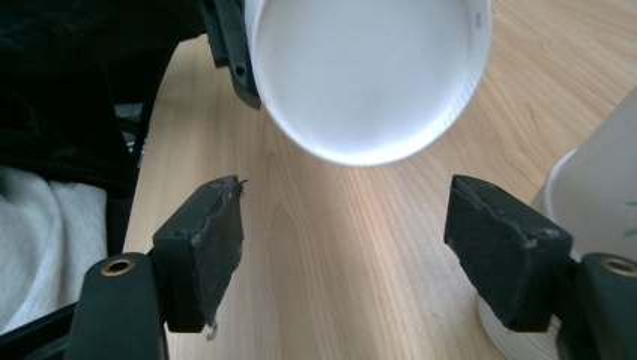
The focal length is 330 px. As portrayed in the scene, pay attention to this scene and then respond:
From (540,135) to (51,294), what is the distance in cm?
37.8

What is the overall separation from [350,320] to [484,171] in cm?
14.6

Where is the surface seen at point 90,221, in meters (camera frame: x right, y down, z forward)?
(-0.204, 0.037, 0.291)

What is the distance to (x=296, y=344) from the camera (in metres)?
0.191

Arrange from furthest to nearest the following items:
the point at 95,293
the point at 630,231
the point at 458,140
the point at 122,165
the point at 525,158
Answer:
the point at 122,165 → the point at 458,140 → the point at 525,158 → the point at 630,231 → the point at 95,293

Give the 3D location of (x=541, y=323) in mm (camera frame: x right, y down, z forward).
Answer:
(47, 30, 68)

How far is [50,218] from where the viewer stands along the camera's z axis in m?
0.281

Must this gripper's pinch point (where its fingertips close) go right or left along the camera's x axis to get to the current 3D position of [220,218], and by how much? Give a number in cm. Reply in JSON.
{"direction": "left", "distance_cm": 3.2}

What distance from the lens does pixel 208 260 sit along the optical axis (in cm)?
7.1

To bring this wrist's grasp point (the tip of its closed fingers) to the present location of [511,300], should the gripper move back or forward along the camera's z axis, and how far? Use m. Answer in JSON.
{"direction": "back", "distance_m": 0.044}

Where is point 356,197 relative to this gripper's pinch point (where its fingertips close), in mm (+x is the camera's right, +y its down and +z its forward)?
(21, 7, 134)

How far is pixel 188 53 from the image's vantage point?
0.426m

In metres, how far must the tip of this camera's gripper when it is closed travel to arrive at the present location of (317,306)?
0.116

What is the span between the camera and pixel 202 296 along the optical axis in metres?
0.069

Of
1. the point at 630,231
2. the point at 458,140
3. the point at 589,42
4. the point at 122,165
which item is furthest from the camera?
the point at 122,165

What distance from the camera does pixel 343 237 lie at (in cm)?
22.8

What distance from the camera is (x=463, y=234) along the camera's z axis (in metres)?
0.087

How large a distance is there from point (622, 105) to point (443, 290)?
0.453 feet

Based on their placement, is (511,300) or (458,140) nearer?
(511,300)

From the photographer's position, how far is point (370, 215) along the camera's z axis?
0.773 feet

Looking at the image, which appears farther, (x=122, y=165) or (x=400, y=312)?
(x=122, y=165)

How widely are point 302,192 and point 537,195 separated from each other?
164mm

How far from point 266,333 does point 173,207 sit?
0.441ft

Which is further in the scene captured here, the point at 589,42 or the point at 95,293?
the point at 589,42

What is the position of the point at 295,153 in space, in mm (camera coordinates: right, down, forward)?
(-20, -23, 284)

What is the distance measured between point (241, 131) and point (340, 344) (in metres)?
0.209

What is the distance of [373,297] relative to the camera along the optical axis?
200mm
